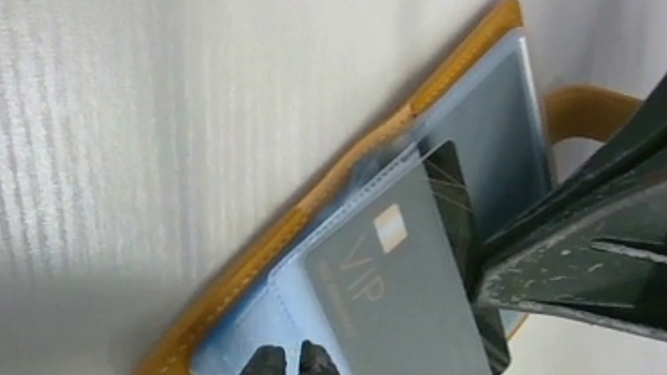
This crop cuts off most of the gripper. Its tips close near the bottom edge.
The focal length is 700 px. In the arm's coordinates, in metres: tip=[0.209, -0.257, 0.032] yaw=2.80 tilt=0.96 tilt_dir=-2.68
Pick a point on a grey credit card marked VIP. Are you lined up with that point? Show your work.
Grey credit card marked VIP: pixel (382, 271)
Where the gripper would land if lowered straight down: (240, 343)
Gap right in the image ≈ 0.039 m
Gap up in the image ≈ 0.012 m
Image right, in the arm's axes = (cos(yaw), sin(yaw)) = (cos(2.80), sin(2.80)) = (-0.942, 0.335)
Image up, in the arm's axes = (-sin(yaw), cos(yaw)) = (-0.335, -0.942)
Move = gap right × image right + gap up × image up = 0.039 × (-0.942, 0.335) + 0.012 × (-0.335, -0.942) = (-0.041, 0.002) m
New position = tip + move = (0.209, -0.257) + (-0.041, 0.002) = (0.168, -0.255) m
Length of the move = √((-0.041)² + 0.002²) = 0.041 m
Lined up (within 0.02 m)? 0.041 ≥ 0.02, so no
